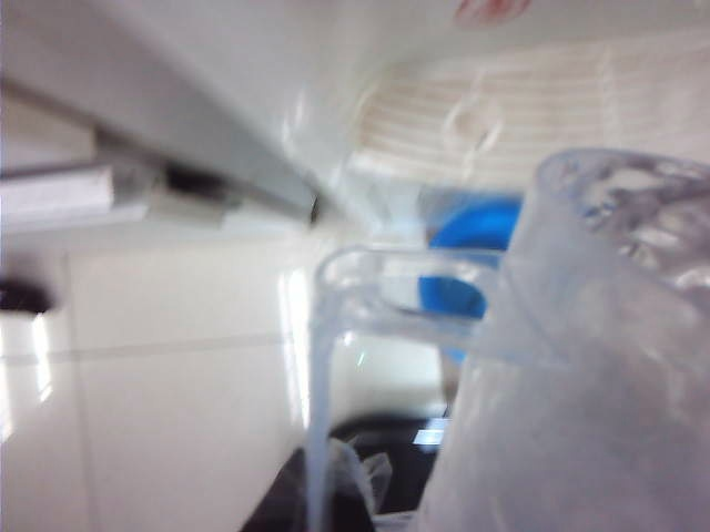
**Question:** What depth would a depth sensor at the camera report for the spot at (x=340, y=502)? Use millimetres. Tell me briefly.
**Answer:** 81 millimetres from the camera.

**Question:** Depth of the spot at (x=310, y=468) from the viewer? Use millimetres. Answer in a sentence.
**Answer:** That's 90 millimetres.

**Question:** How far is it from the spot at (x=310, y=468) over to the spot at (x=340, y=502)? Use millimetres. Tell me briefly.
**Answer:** Roughly 11 millimetres in a straight line.

